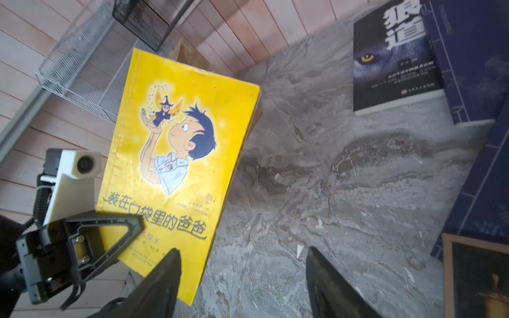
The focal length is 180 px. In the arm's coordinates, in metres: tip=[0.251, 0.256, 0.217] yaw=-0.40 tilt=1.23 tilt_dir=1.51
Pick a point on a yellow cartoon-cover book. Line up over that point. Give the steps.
Yellow cartoon-cover book: pixel (186, 113)
Going straight down, the gripper lands at: (361, 281)
Offset right in the image ≈ -0.051 m
Offset up in the image ≈ 0.120 m
Image right, in the arm's axes = (cos(yaw), sin(yaw)) = (cos(-0.40), sin(-0.40)) = (0.921, -0.389)
Image up, in the arm's axes = (-sin(yaw), cos(yaw)) = (0.389, 0.921)
Move = offset right × image right + offset up × image up = -0.051 × (0.921, -0.389) + 0.120 × (0.389, 0.921) = (0.000, 0.130) m
Target = tip + move = (0.251, 0.256) + (0.000, 0.130) = (0.251, 0.386) m
Distance to move = √(0.000² + 0.130²) = 0.130 m
Already lined up (within 0.02 m)? 0.130 ≥ 0.02, so no
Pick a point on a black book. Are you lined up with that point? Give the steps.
Black book: pixel (396, 74)
Going straight down, the gripper lands at: (361, 281)
Offset right in the image ≈ 0.136 m
Offset up in the image ≈ 0.240 m
Image right, in the arm's axes = (cos(yaw), sin(yaw)) = (cos(-0.40), sin(-0.40)) = (0.921, -0.389)
Image up, in the arm's axes = (-sin(yaw), cos(yaw)) = (0.389, 0.921)
Move = offset right × image right + offset up × image up = 0.136 × (0.921, -0.389) + 0.240 × (0.389, 0.921) = (0.219, 0.168) m
Target = tip + move = (0.251, 0.256) + (0.219, 0.168) = (0.470, 0.424) m
Distance to move = √(0.219² + 0.168²) = 0.276 m
Lined up (within 0.02 m)? 0.276 ≥ 0.02, so no
